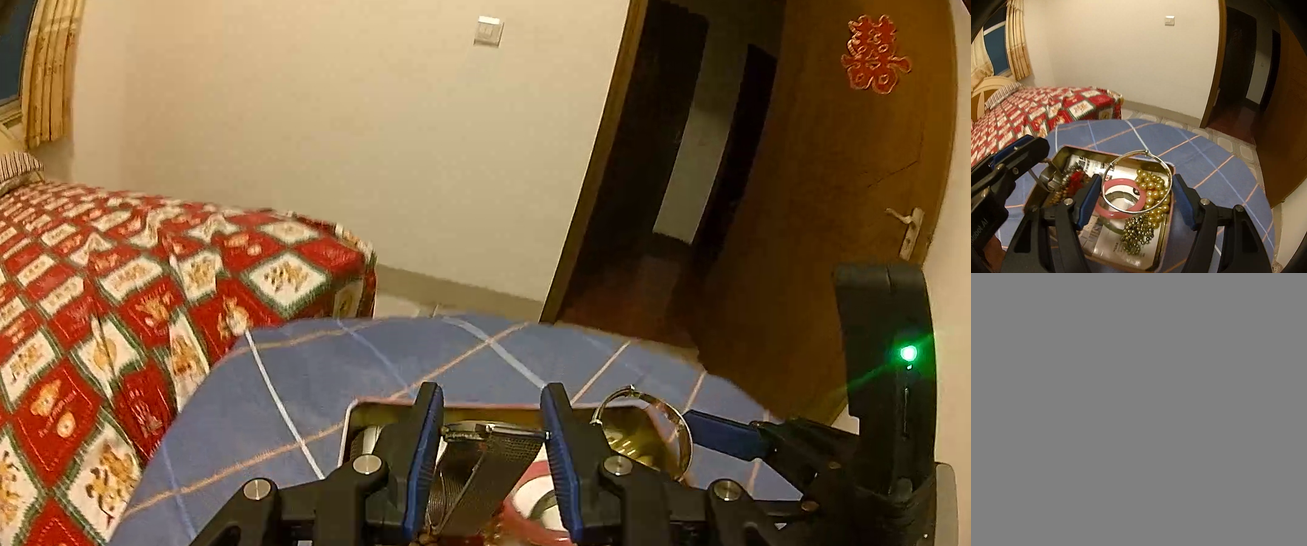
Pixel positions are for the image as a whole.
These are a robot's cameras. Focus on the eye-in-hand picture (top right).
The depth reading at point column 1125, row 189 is 19.1 cm.
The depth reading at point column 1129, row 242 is 12.4 cm.
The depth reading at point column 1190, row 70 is 95.3 cm.
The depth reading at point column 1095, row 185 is 9.9 cm.
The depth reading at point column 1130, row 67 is 118.0 cm.
